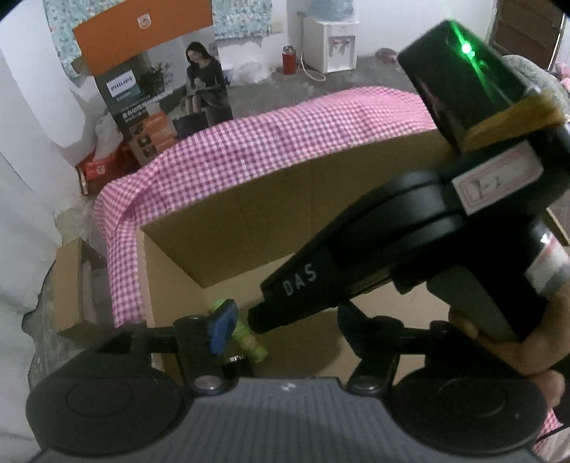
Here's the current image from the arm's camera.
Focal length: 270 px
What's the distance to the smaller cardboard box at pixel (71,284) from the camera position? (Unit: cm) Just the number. 58.5
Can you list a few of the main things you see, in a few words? Open cardboard box, checked cloth, black power tool, hand, printed carton
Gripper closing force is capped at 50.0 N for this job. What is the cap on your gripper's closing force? 50.0 N
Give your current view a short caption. Tool held over an open box
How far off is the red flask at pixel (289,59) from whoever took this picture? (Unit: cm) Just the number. 132.0
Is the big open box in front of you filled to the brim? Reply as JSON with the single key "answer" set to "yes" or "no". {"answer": "no"}
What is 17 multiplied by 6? 102
